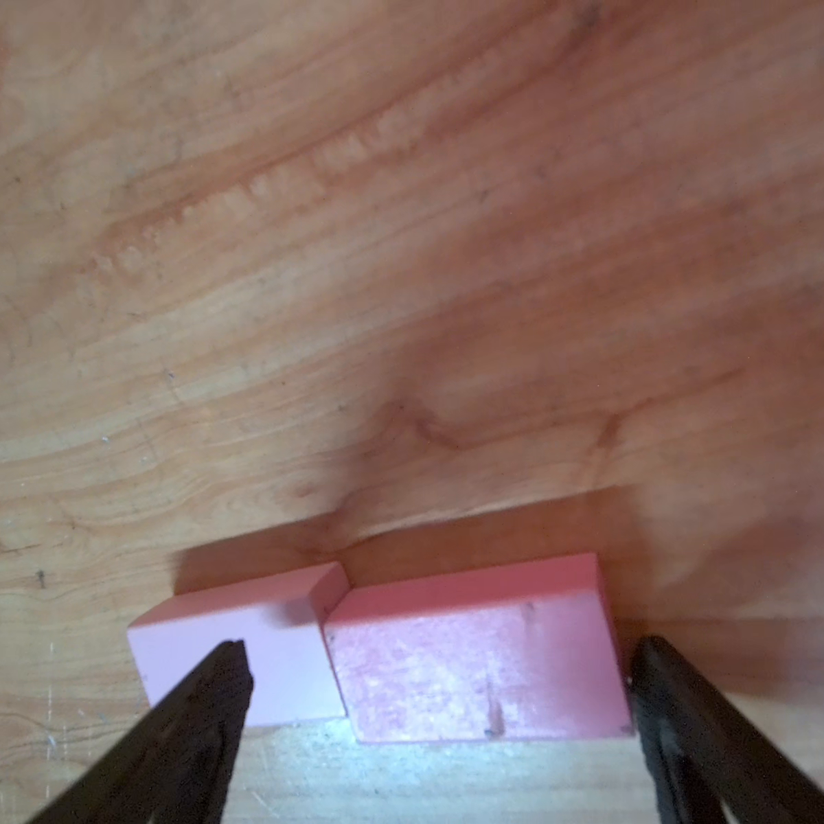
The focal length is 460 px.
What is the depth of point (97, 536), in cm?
14.4
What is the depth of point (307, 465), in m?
0.12
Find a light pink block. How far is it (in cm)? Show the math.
Location: (467, 656)
Endpoints: (340, 684), (614, 643)
Size in pixels = sqrt((614 - 340)^2 + (684 - 643)^2) = 277 px
Actual size ≈ 5.9 cm
Depth = focal length * actual size / size in pixels = 460 * 5.9 / 277 = 9.8 cm
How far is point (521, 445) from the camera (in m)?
0.10
